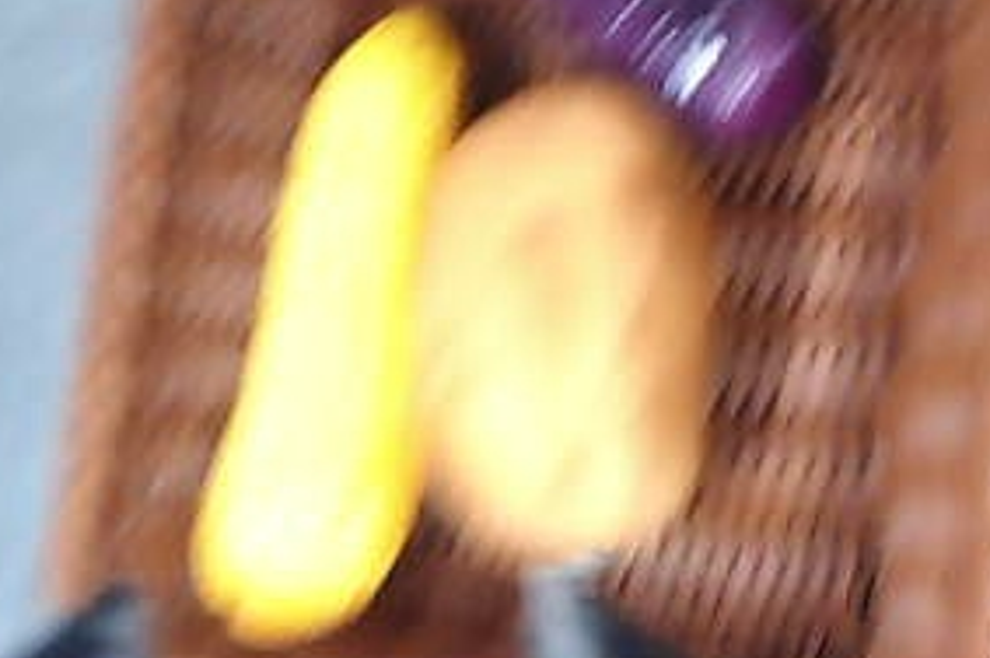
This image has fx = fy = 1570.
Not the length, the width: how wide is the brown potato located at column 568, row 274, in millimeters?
56 millimeters.
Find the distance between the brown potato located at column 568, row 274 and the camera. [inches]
11.2 inches.
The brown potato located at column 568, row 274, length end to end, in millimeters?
90 millimeters.
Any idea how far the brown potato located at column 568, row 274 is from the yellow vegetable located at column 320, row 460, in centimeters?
6.8 centimeters.
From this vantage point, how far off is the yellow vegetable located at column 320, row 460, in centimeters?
31.8 centimeters.
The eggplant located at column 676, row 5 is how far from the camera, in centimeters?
29.9 centimeters.
